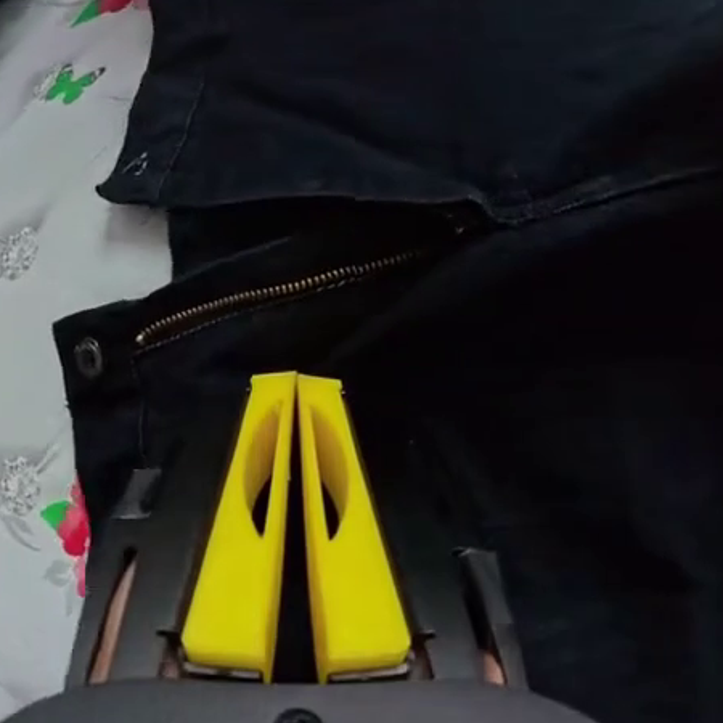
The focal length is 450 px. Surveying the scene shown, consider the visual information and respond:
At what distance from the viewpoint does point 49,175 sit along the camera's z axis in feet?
0.765

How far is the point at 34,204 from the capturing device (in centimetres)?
23.1

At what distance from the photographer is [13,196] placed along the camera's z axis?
0.235 metres

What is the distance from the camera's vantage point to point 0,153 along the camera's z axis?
24.7 centimetres

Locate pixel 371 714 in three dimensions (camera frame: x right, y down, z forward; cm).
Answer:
(0.2, 4.3, 4.5)

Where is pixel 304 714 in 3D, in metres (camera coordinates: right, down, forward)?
(-0.006, 0.044, 0.045)

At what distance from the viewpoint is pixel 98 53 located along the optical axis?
0.251 metres

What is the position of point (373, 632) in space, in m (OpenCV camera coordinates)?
(0.003, 0.042, 0.062)

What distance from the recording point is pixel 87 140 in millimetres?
234

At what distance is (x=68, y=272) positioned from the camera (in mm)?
216

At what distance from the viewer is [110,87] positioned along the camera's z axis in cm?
24.1

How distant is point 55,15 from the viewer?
273 mm
